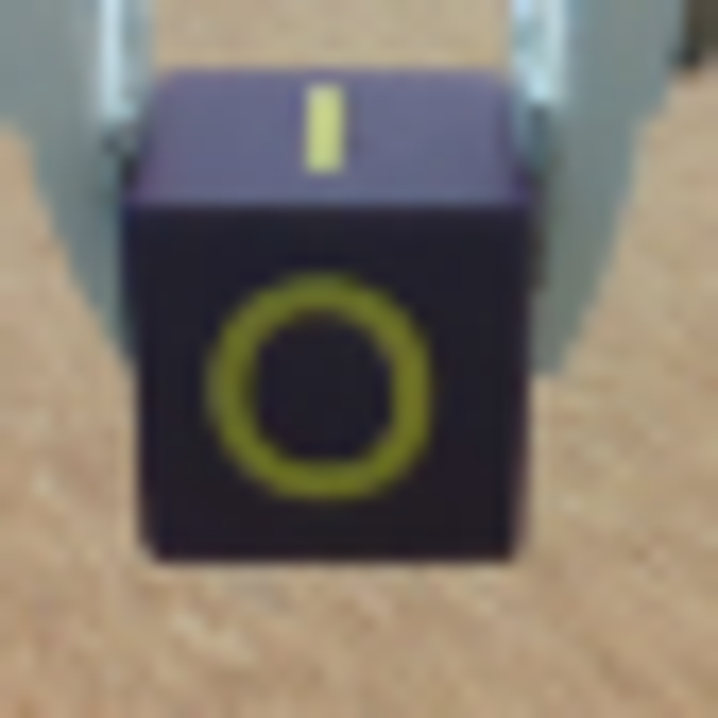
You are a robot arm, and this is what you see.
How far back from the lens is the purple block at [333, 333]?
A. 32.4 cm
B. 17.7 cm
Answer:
B.
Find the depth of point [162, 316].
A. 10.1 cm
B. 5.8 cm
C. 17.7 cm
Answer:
C.
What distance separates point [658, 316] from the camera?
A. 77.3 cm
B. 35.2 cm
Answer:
B.
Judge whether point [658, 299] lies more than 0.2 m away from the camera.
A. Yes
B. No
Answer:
A.
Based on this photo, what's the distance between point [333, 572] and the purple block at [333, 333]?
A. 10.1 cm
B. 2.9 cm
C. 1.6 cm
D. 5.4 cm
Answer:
A.
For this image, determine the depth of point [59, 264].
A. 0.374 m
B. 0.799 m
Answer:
A.
